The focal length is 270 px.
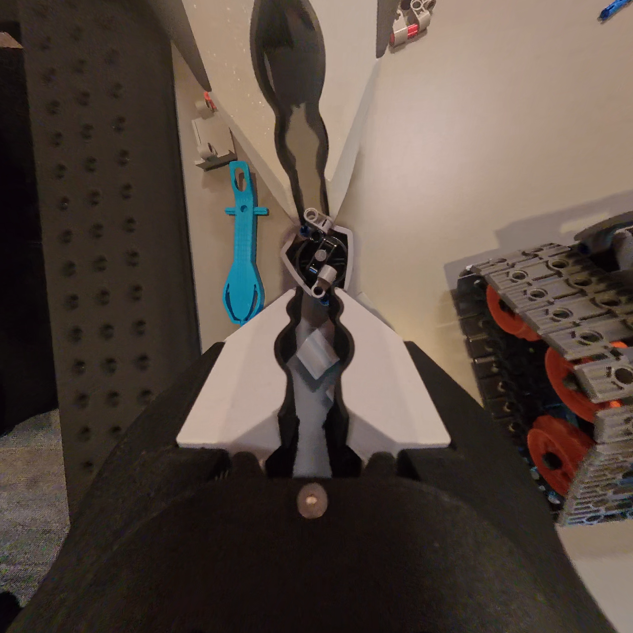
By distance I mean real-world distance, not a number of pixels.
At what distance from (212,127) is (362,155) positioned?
10.1 cm

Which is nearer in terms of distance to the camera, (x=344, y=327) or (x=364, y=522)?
(x=364, y=522)

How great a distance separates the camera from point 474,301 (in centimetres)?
15.7

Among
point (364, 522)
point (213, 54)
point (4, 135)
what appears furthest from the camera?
point (4, 135)

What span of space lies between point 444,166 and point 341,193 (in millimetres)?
79

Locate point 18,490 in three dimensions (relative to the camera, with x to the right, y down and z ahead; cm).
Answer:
(-120.9, 70.5, 108.3)

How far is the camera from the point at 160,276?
16.8 centimetres

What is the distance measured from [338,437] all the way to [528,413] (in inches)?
4.28

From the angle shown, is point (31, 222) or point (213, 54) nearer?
point (213, 54)

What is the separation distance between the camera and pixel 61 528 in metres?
1.059

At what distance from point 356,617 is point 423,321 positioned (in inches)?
5.72

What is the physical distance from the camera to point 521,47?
0.156 meters

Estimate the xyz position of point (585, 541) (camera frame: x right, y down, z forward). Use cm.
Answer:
(15.1, 12.6, 15.1)

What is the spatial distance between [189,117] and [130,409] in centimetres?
19.8

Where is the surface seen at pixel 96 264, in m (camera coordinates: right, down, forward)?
(-0.141, -0.033, 0.171)

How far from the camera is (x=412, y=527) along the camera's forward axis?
46 millimetres

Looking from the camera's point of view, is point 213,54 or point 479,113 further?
point 479,113

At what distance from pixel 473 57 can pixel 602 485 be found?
0.742 feet

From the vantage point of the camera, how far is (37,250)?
199 millimetres

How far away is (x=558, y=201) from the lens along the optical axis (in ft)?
0.505

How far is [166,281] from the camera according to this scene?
16.9cm

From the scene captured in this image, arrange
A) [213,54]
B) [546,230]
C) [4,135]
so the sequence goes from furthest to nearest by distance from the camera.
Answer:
[4,135]
[546,230]
[213,54]

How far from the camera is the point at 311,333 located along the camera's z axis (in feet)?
0.561
